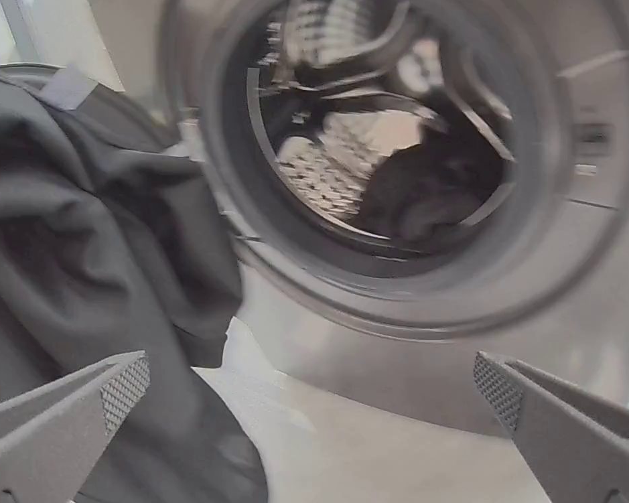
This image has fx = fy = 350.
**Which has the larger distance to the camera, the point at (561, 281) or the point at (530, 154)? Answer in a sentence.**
Between the point at (561, 281) and the point at (530, 154), the object deeper in the scene is the point at (561, 281).

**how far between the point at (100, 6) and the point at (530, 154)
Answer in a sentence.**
Between the point at (100, 6) and the point at (530, 154), the distance is 470 mm.

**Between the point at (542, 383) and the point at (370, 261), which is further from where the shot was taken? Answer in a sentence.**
Between the point at (370, 261) and the point at (542, 383), the greater distance from the camera belongs to the point at (370, 261).

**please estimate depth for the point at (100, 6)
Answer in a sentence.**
In camera coordinates, the point at (100, 6) has a depth of 302 mm.

